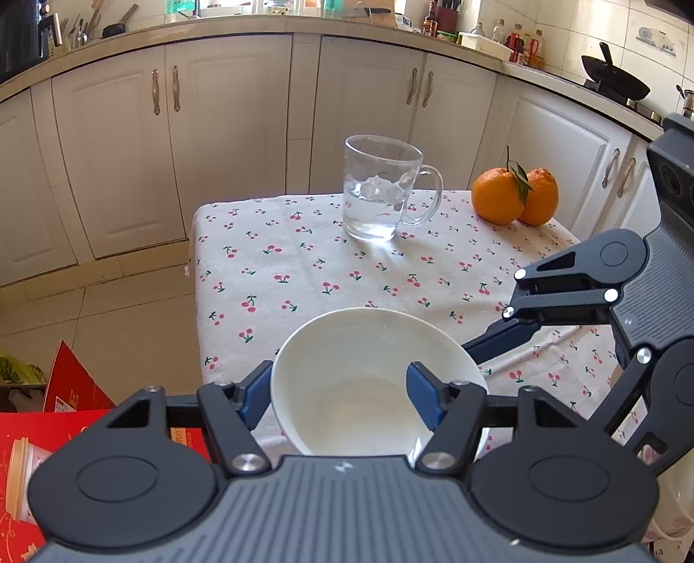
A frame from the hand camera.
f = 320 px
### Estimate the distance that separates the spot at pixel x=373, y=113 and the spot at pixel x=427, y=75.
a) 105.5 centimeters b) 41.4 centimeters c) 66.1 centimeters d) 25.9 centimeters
d)

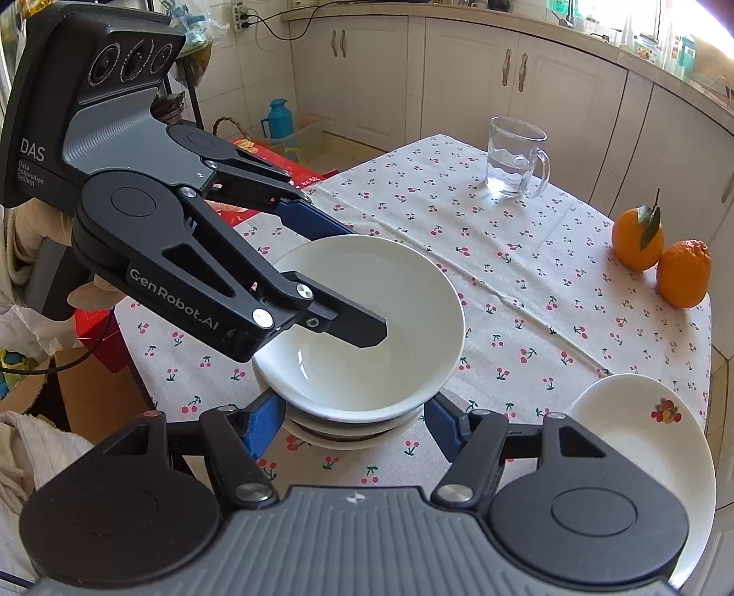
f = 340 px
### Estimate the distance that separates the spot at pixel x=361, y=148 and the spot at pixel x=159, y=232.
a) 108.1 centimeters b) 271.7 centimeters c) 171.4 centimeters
c)

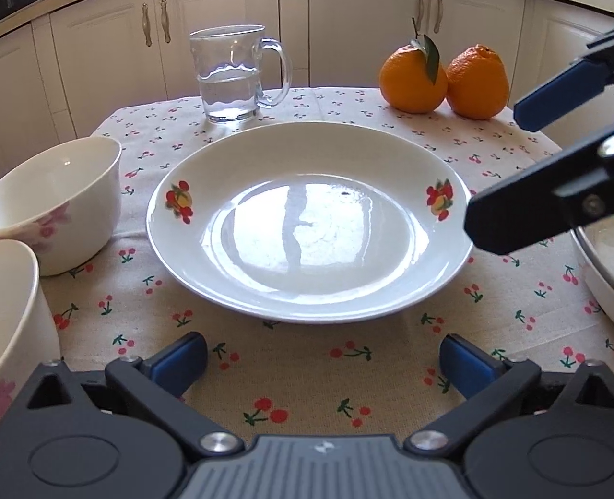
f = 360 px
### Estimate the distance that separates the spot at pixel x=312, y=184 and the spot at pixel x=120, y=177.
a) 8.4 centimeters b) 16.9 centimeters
b)

